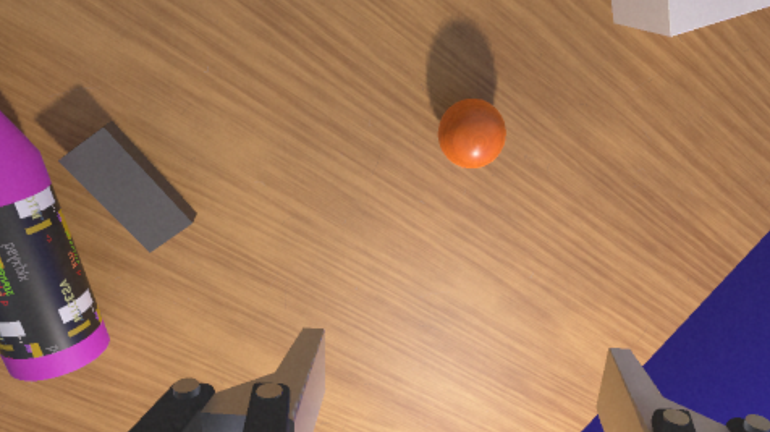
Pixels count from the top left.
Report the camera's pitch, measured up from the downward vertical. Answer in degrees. 22
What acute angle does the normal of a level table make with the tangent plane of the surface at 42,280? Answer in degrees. 50
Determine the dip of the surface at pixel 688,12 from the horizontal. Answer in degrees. 0
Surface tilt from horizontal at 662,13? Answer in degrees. 88
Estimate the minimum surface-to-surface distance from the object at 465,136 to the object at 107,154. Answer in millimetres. 152
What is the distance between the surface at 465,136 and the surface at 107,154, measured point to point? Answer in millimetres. 197
